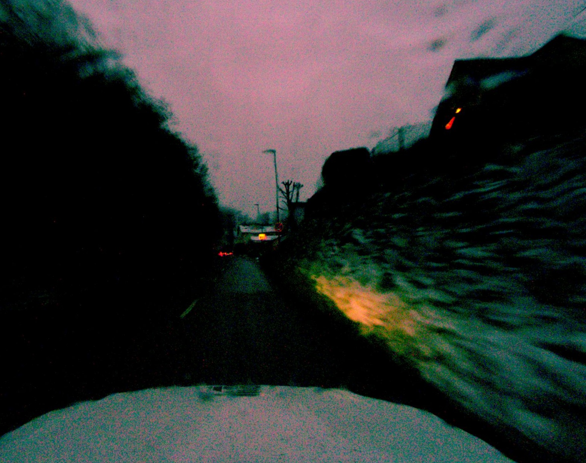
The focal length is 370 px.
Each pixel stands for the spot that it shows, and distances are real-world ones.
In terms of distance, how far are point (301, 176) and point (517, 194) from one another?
1866 centimetres

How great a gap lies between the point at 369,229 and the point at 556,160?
4167mm

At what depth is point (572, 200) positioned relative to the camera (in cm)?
468

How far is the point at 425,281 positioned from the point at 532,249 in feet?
4.46

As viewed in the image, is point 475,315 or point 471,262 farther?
point 471,262

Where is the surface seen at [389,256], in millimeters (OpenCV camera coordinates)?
(1691, 451, 7094)

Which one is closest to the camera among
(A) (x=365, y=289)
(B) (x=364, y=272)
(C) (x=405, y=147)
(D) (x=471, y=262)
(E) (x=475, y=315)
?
(E) (x=475, y=315)

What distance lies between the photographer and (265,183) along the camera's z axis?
23.6 meters

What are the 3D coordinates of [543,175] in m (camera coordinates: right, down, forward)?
(3.13, -0.69, 5.40)

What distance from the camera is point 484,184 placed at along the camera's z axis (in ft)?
20.7

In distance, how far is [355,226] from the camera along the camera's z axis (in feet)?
33.2

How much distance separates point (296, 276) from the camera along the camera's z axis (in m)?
11.5

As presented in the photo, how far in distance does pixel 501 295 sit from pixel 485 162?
3265mm

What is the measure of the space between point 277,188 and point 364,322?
1867cm

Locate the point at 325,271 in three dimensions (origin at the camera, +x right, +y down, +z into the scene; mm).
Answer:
(738, 958, 9031)

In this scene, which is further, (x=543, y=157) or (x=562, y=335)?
(x=543, y=157)

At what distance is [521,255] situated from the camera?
4.55 metres

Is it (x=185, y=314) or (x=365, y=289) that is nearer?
(x=365, y=289)

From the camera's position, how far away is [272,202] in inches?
937

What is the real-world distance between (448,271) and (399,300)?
75 centimetres

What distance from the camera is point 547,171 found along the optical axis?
5402mm

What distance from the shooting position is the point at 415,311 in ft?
16.7

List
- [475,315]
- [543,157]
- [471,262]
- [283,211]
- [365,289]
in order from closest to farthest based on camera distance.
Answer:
1. [475,315]
2. [471,262]
3. [543,157]
4. [365,289]
5. [283,211]
